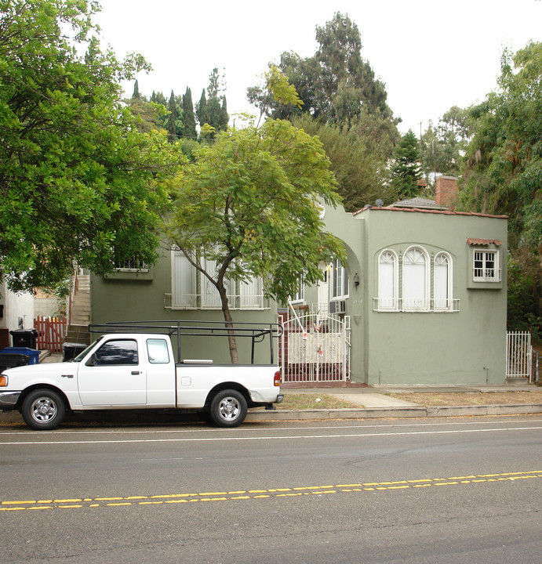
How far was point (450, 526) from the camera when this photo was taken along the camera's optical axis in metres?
5.84

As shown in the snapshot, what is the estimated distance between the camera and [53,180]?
11.0 meters

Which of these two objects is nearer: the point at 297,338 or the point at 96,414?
the point at 96,414

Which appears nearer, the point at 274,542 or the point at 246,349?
the point at 274,542

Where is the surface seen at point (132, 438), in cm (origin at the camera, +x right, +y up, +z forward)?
(-238, -268, 1073)

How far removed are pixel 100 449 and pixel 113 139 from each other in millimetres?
5735

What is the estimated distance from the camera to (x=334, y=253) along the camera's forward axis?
51.5 feet

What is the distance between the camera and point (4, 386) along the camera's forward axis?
11.0 metres

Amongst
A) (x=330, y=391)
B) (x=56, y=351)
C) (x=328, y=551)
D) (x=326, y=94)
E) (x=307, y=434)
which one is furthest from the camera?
(x=326, y=94)

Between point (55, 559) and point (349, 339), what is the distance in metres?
15.2

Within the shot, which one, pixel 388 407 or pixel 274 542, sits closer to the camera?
pixel 274 542

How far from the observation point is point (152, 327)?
11977 mm

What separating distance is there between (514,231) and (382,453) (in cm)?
1564

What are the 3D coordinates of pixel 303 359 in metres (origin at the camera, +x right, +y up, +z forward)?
(0.95, -2.29, 18.52)

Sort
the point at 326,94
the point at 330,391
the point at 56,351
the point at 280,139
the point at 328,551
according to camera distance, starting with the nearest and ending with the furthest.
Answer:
1. the point at 328,551
2. the point at 280,139
3. the point at 330,391
4. the point at 56,351
5. the point at 326,94

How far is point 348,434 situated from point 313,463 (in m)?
3.05

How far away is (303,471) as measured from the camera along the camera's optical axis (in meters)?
8.04

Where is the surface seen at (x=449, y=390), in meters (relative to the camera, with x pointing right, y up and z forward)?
(5.29, -3.21, 18.50)

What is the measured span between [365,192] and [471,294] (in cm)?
1914

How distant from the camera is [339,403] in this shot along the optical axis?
15.1 meters

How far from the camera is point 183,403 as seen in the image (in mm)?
11711

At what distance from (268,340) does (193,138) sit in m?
49.0

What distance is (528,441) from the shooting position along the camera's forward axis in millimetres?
11008
